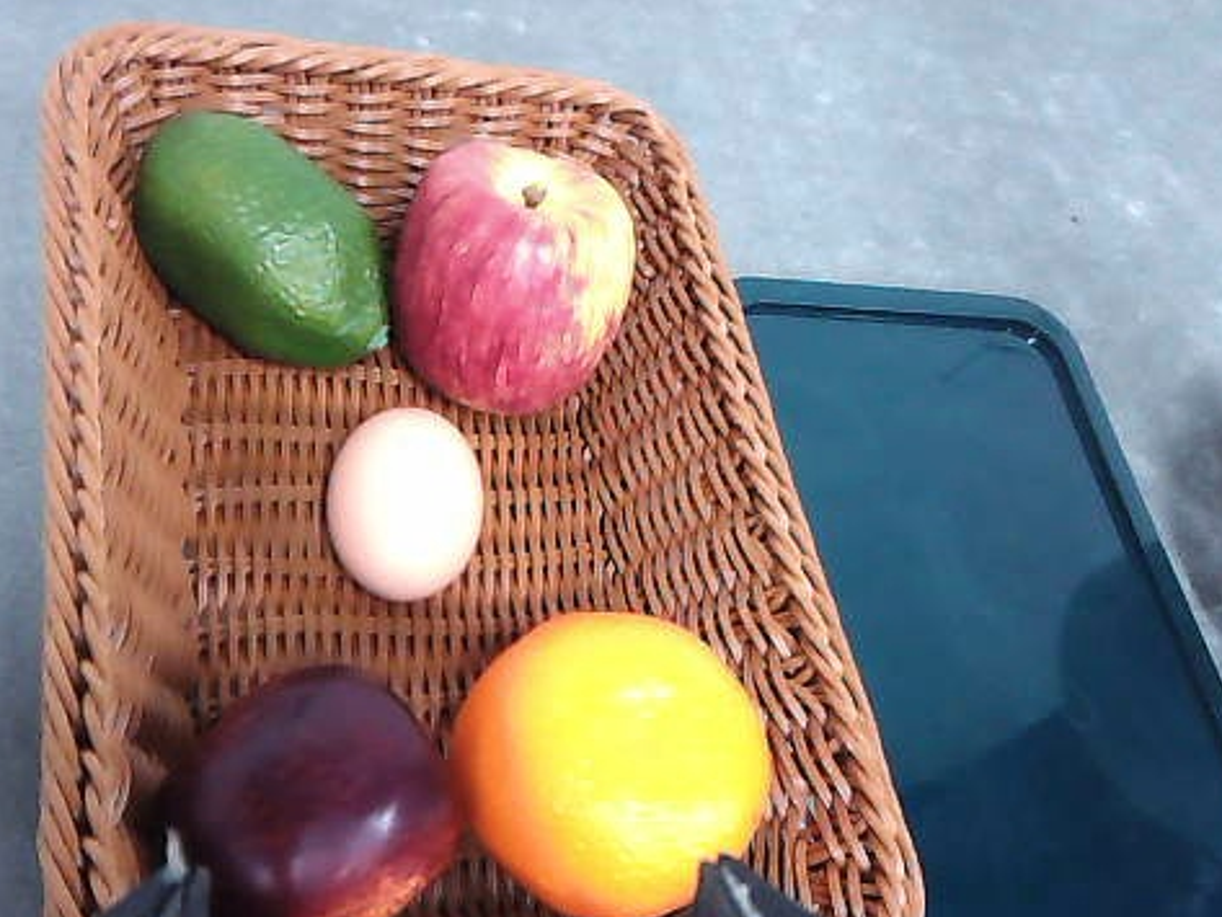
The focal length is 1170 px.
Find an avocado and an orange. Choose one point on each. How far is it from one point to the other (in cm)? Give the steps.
Avocado: at (259, 236), depth ≈ 32.3 cm
Orange: at (613, 760), depth ≈ 26.5 cm
Difference across the image ≈ 16.4 cm
Depth difference = 32.3 - 26.5 = 5.8 cm
Total distance = √(difference across the image² + depth difference²) = √(16.4² + 5.8²) = 17.4 cm
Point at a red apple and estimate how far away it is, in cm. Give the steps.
Location: (510, 272)
Edges: (477, 409), (543, 154)
Apparent size = √((543 - 477)² + (409 - 154)²) = 263 px
Real size ≈ 7.5 cm
Distance = focal length × real size / apparent size = 1170 × 7.5 / 263 = 33.4 cm
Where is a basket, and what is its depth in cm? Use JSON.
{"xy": [120, 512], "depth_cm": 28.4}
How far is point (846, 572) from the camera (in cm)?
39.6
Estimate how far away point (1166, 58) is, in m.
0.61
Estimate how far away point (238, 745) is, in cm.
24.9
